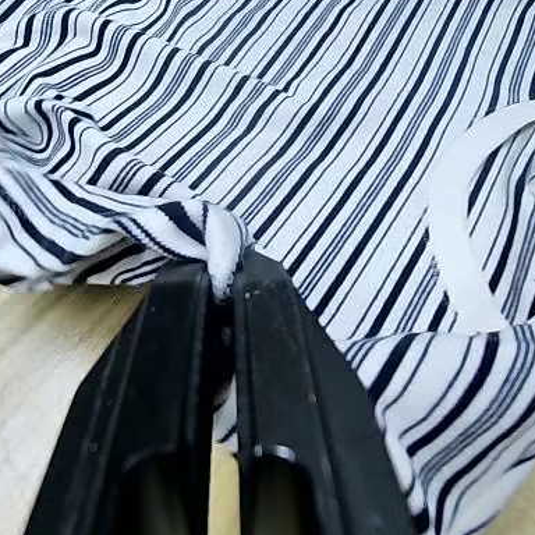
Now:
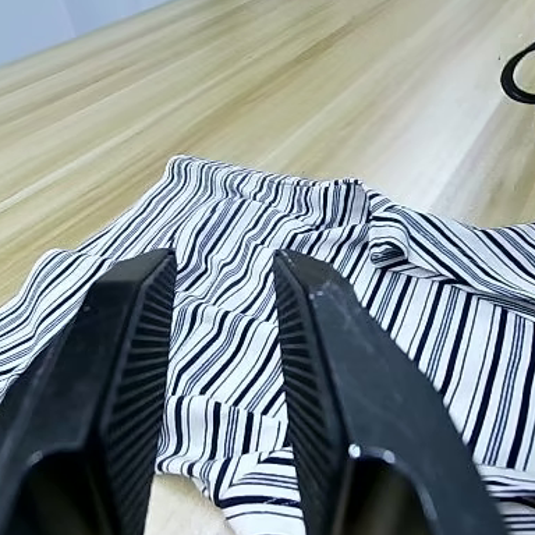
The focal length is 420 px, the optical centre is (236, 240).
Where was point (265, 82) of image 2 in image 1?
out of view
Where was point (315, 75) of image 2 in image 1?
out of view
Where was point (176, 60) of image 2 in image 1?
out of view
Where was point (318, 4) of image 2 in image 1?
out of view
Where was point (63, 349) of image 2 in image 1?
on the gripper
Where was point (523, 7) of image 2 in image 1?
out of view
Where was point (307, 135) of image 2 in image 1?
out of view
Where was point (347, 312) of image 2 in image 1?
on the gripper
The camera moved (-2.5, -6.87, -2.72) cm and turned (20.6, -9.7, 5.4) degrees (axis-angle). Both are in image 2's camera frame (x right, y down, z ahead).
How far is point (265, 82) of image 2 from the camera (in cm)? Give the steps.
In image 1: out of view, so can't triangulate
Estimated depth ≈ 58.6 cm
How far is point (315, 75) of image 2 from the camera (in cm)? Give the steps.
In image 1: out of view, so can't triangulate
Estimated depth ≈ 57.4 cm
